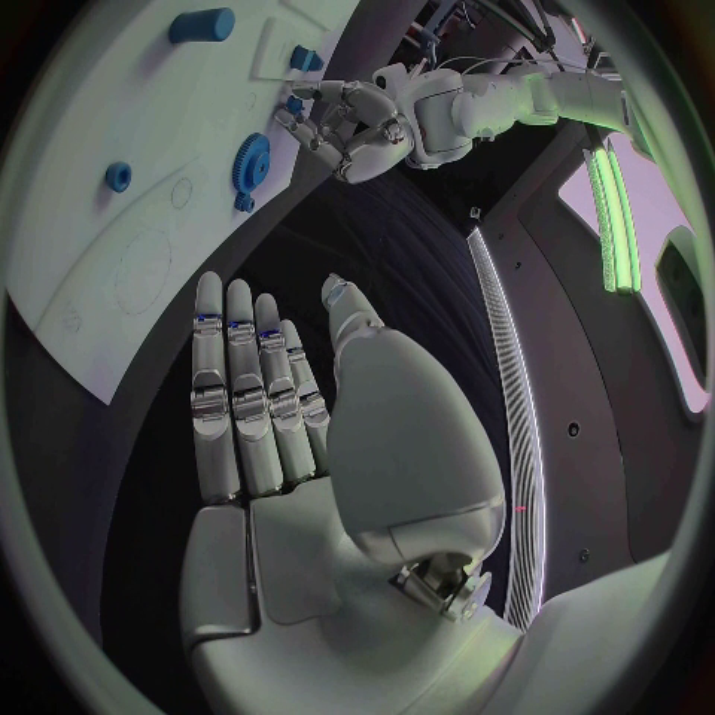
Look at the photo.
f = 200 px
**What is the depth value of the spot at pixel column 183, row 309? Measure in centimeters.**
roughly 20.5 centimeters

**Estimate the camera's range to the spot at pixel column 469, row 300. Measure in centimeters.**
roughly 168.0 centimeters

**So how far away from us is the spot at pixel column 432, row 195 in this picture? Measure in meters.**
roughly 2.236 meters

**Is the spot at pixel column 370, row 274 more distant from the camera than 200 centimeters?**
no

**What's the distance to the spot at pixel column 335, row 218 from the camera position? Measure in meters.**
roughly 0.886 meters

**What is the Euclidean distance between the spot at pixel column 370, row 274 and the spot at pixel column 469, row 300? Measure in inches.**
roughly 51.3 inches

